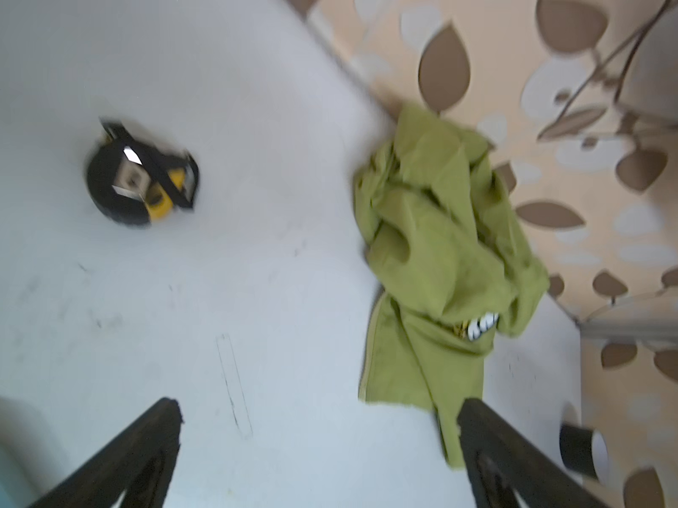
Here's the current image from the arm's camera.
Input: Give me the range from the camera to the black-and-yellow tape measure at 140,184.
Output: Looks like 8.1in.
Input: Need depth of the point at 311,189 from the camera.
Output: The point at 311,189 sits about 13.6in away.
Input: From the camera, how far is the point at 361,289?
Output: Around 14.4in.
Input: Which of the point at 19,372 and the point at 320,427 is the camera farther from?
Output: The point at 320,427 is further.
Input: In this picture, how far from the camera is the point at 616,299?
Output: The depth is 27.2in.
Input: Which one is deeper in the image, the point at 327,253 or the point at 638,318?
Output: It would be the point at 638,318.
